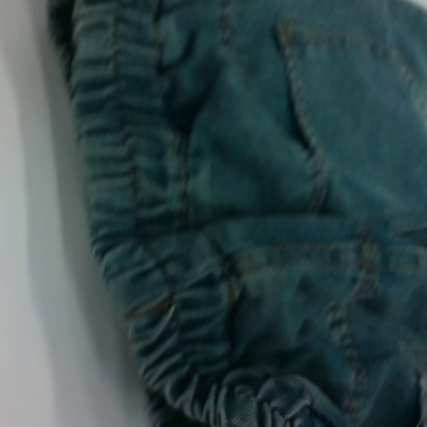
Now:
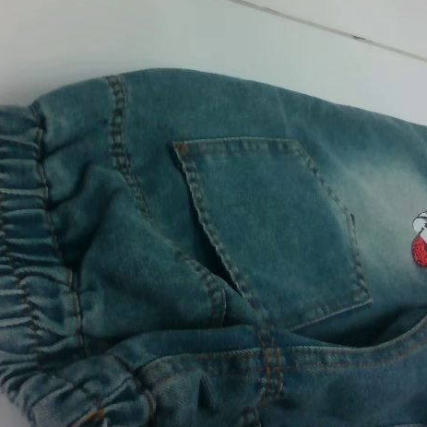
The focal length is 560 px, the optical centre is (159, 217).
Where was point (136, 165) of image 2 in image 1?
[240, 42]
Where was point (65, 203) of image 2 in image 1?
[174, 68]
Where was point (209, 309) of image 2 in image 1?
[309, 192]
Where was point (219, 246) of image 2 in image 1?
[314, 139]
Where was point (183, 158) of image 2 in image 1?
[288, 42]
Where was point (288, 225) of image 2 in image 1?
[381, 132]
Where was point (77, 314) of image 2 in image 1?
[182, 178]
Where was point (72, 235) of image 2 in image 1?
[180, 100]
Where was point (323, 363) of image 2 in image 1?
[415, 266]
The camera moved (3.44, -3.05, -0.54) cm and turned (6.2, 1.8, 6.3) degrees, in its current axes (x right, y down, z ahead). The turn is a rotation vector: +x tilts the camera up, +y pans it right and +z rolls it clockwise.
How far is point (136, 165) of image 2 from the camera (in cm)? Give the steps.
Match in image 1: (240, 42)
Lens distortion: small
Corrected for the turn = (240, 42) rotated by (-6.2, -1.8, -6.3) degrees = (204, 100)
Parallax in x = 204 - 136 = 68 px
Pixels from centre = 204 - 159 = 45 px
Depth = (focal length * move right - pixels from centre * move ahead) / parallax = (560 * 3.44 - 45 * (-0.54)) / 68 = (1926.4 - (-24.3)) / 68 = 1950.7 / 68 = 28.7 cm
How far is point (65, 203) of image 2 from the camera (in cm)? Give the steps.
Match in image 1: (174, 68)
Lens distortion: small
Corrected for the turn = (174, 68) rotated by (-6.2, -1.8, -6.3) degrees = (143, 131)
Parallax in x = 143 - 65 = 78 px
Pixels from centre = 143 - 159 = -16 px
Depth = (focal length * move right - pixels from centre * move ahead) / parallax = (560 * 3.44 - (-16) * (-0.54)) / 78 = (1926.4 - 8.64) / 78 = 1917.76 / 78 = 24.6 cm
